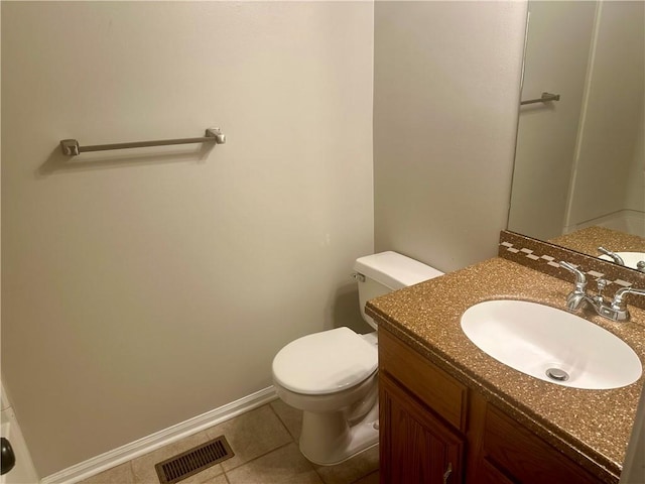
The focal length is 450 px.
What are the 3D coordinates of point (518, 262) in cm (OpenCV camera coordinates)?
(66, 7, 149)

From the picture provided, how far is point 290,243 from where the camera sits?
195cm

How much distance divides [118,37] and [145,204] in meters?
0.55

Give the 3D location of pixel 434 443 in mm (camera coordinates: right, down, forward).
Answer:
(293, 524, 1162)

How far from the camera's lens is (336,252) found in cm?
210

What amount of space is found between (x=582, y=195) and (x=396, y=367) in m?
0.77

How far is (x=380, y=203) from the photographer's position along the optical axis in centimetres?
208

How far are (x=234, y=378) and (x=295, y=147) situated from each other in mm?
1070

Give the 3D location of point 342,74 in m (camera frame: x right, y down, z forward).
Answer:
(0.08, -0.70, 1.85)

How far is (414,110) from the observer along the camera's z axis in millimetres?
1755

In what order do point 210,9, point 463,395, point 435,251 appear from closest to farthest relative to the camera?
point 463,395 < point 210,9 < point 435,251

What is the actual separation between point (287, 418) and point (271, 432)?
10 cm

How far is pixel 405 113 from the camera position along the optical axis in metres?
1.80

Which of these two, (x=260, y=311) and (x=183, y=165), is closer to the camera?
(x=183, y=165)

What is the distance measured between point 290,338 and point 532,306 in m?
1.17

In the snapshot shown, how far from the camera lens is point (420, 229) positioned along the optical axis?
1859 mm

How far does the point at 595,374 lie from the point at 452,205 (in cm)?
78

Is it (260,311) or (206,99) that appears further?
(260,311)

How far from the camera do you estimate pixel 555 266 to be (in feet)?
4.51

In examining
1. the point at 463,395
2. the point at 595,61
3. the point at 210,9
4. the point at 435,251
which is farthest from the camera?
the point at 435,251

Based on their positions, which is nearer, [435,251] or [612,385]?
[612,385]

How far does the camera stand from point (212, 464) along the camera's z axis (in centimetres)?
182

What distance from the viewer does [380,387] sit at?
4.42 feet
